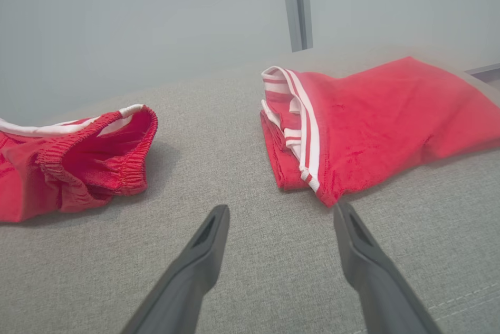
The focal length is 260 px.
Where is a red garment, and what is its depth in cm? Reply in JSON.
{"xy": [359, 126], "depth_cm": 22.2}
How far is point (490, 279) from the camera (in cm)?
16.6
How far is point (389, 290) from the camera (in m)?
0.068
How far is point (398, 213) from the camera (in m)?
0.198
